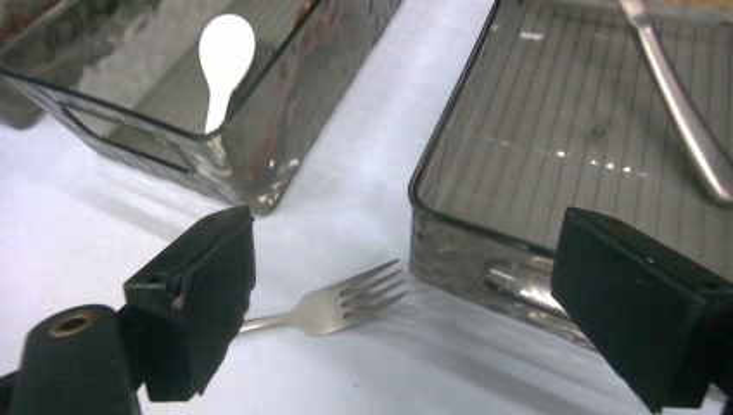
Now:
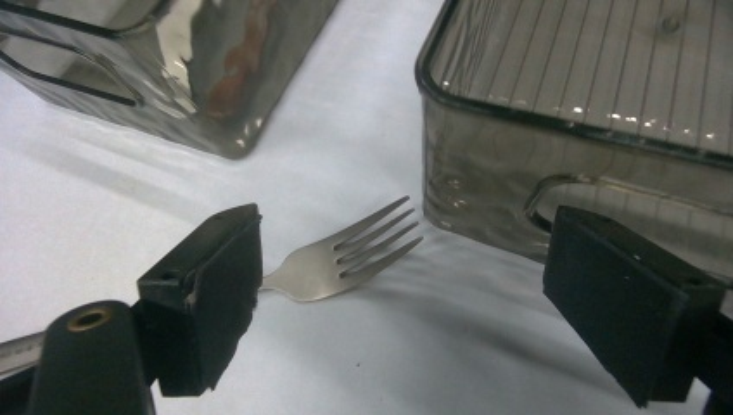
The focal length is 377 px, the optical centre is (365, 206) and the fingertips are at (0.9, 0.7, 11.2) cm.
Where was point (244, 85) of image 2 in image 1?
[272, 157]
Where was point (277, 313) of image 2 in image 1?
[293, 343]
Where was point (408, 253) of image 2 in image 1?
[398, 301]
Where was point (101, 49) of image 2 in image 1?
[176, 139]
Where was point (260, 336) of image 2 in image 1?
[279, 360]
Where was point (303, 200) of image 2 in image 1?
[315, 253]
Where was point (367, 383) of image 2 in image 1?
[362, 400]
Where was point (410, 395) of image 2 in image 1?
[396, 411]
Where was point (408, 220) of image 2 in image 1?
[398, 276]
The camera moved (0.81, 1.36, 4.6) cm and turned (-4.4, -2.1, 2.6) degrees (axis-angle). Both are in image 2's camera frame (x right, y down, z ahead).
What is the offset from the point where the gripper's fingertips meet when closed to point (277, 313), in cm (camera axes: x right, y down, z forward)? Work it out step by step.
Same point in image 1: (293, 343)
Lens distortion: small
Without the rotation = (293, 343) rotated by (4.4, 2.1, -2.6) degrees = (314, 313)
Shift in x = 314 − 277 = 37 px
Pixels from centre = 314 − 365 = -51 px
Depth = (focal length × move right − pixels from centre × move ahead) / shift = (377 × 0.81 − (-51) × 4.6) / 37 = (305.37 − (-234.6)) / 37 = 539.97 / 37 = 14.6 cm
Right of the camera = (x − centre x) × depth / focal length = (277 − 365) × 14.6 / 377 = -3.4 cm
Down from the camera = (y − centre y) × depth / focal length = (313 − 206) × 14.6 / 377 = 4.1 cm
Offset = (right, down, depth) − fingertips = (-3.4, 4.1, 14.6) − (0.9, 0.7, 11.2) = (-4.3, 3.4, 3.4) cm
If I closed now, would that point be between the fingertips? no
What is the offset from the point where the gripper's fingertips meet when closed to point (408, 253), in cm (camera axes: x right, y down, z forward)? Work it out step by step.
Same point in image 1: (398, 301)
Lens distortion: small, but there's too little parallax to triangulate reliably
Estimated depth ≈ 14.9 cm
Right of the camera = (x − centre x) × depth / focal length = (408 − 365) × 14.9 / 377 = 1.7 cm
Down from the camera = (y − centre y) × depth / focal length = (253 − 206) × 14.9 / 377 = 1.9 cm
Offset = (right, down, depth) − fingertips = (1.7, 1.9, 14.9) − (0.9, 0.7, 11.2) = (0.8, 1.2, 3.7) cm
If I closed now, would that point be between the fingertips? no
